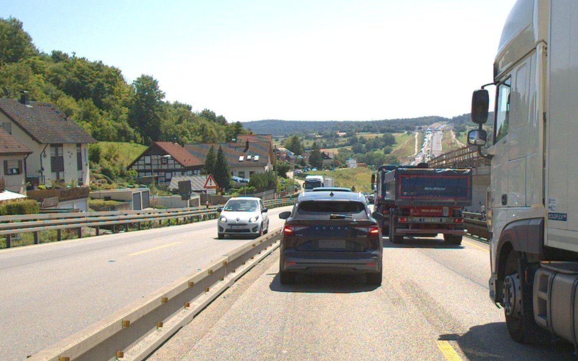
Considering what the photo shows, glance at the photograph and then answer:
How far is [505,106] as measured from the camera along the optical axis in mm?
8883

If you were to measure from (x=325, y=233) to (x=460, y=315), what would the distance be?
3.17m

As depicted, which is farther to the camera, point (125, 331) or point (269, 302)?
point (269, 302)

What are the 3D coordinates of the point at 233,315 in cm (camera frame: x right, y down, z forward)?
(-72, 168, 977)

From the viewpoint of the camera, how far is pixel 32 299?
11.3 metres

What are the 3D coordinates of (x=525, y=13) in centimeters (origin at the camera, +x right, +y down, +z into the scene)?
(249, -169, 780)

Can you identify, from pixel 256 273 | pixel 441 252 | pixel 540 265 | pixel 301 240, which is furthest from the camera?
pixel 441 252

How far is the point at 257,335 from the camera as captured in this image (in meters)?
8.30

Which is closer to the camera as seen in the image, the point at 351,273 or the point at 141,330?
the point at 141,330

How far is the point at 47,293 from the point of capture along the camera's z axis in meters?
12.0

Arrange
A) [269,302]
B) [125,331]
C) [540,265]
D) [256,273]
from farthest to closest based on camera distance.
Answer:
[256,273] → [269,302] → [540,265] → [125,331]

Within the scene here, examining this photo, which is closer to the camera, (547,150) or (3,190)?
(547,150)

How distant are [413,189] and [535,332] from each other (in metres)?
16.8

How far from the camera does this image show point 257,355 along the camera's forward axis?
285 inches

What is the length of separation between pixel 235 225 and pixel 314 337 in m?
20.4

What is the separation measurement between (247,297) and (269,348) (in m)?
3.99

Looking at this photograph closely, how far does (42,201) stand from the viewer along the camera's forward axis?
235ft

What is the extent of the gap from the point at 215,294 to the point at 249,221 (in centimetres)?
1725

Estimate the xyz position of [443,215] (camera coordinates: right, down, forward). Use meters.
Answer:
(5.14, 1.10, 24.62)

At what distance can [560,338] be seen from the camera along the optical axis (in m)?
7.01

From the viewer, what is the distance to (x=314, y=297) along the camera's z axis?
11.5 m

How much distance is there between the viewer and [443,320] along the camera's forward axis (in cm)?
930

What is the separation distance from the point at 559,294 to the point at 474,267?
1000cm
